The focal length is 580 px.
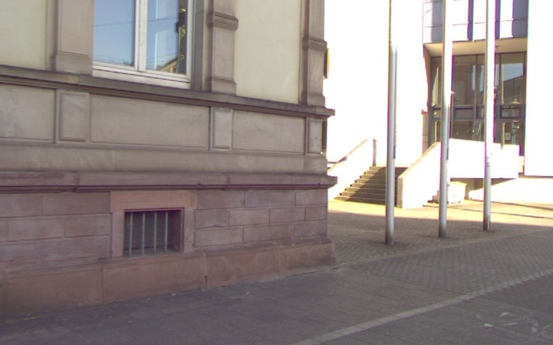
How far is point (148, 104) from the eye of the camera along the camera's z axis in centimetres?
575

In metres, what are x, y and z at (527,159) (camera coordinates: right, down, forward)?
(9.47, -0.47, 23.42)

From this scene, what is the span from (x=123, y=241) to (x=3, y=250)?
3.92 ft

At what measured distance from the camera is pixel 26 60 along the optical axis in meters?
4.84

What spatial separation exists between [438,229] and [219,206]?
7257 millimetres

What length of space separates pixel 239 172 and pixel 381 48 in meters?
20.1

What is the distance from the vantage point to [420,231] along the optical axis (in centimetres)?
1208

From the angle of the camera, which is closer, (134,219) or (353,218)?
(134,219)

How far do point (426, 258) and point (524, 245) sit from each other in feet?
8.71

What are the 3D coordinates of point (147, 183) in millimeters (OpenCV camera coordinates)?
(-1267, 107, 5597)

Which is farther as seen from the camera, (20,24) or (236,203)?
(236,203)

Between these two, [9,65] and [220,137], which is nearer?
[9,65]

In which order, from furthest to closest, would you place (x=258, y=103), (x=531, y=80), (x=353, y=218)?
(x=531, y=80)
(x=353, y=218)
(x=258, y=103)

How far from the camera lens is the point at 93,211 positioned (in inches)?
206

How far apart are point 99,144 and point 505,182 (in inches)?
837

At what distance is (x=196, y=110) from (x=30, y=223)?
7.06ft

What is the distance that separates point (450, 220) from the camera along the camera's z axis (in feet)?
46.6

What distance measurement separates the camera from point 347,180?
66.5 feet

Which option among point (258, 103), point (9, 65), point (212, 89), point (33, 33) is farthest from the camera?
point (258, 103)

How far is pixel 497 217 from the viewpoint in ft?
48.8

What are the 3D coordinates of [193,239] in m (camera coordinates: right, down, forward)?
(-0.89, 0.68, 6.12)

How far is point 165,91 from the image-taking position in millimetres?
5777

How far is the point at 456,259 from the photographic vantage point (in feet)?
28.0
